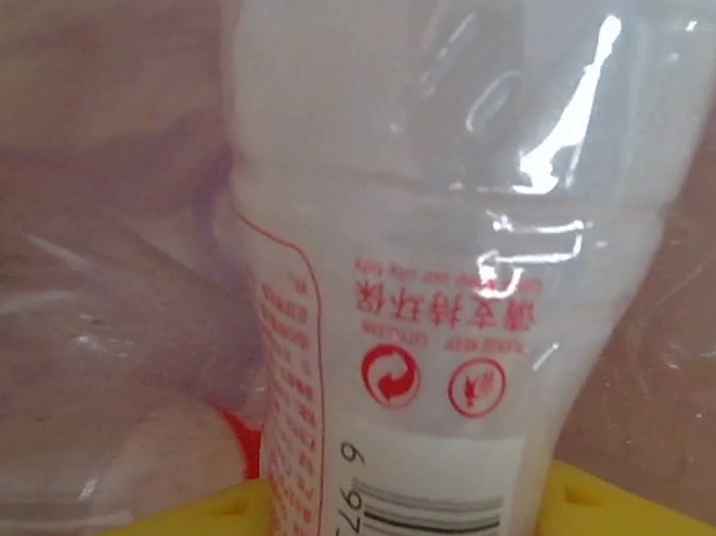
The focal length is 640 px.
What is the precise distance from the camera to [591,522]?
72 mm

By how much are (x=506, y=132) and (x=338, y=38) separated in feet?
0.06

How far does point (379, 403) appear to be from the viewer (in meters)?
0.06

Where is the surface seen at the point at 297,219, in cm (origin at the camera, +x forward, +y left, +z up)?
(6.3, 0.6, 0.5)

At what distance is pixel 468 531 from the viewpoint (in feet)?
0.21

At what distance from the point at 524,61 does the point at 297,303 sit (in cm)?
3.2

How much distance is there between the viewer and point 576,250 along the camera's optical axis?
63mm

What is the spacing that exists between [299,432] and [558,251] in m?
0.03

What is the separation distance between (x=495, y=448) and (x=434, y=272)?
19mm

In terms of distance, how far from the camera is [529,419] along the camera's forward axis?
6.5 cm

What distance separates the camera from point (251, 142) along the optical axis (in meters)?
0.07

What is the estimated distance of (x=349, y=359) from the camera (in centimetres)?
6.2

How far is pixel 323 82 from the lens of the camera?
0.201 ft

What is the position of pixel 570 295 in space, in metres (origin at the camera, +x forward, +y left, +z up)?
(0.063, -0.021, -0.003)

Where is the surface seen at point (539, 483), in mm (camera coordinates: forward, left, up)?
(69, -20, -23)

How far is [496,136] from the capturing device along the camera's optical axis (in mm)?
60

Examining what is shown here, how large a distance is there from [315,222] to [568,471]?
0.05 m
